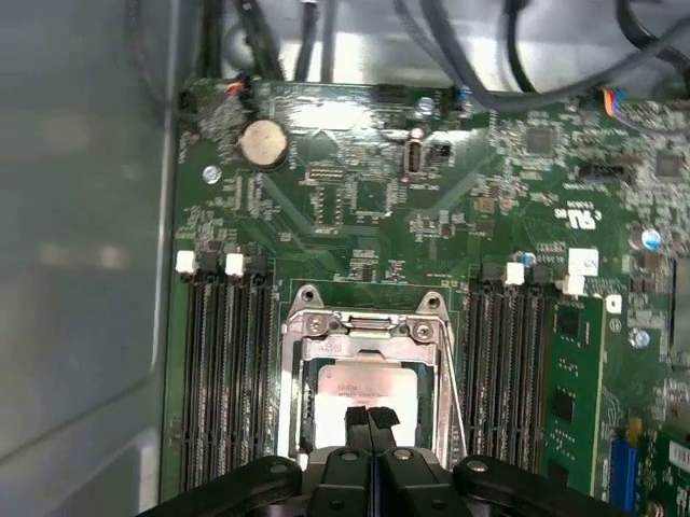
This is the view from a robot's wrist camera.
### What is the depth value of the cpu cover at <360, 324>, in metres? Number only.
0.186

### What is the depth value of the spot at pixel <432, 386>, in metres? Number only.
0.188

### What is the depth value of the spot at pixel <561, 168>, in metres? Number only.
0.191

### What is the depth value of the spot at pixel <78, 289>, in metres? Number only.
0.132

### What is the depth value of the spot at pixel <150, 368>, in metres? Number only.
0.183

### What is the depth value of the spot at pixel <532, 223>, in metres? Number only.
0.191

